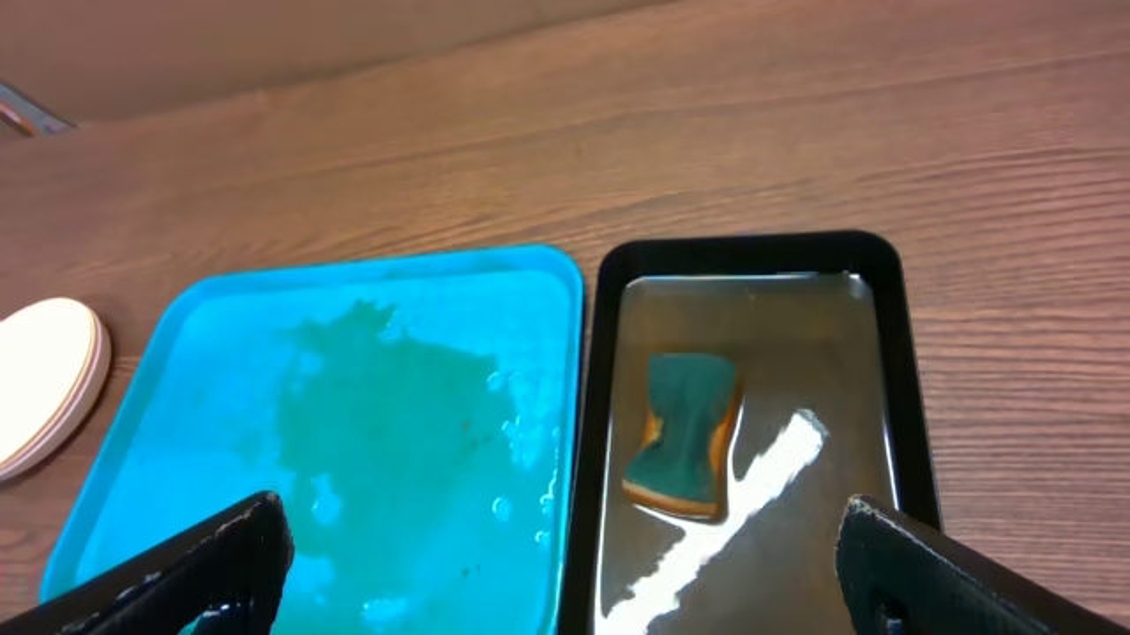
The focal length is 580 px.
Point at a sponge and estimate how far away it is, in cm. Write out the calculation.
Location: (677, 468)
Endpoints: (671, 514), (692, 353)
Size in pixels = sqrt((692 - 671)^2 + (514 - 353)^2) = 162 px
Physical size ≈ 9.7 cm
Distance from the camera = focal length * physical size / size in pixels = 580 * 9.7 / 162 = 34.7 cm
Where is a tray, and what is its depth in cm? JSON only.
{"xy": [355, 387], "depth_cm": 45.4}
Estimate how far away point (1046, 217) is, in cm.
37.2
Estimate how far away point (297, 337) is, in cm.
49.6
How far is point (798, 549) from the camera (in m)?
0.316
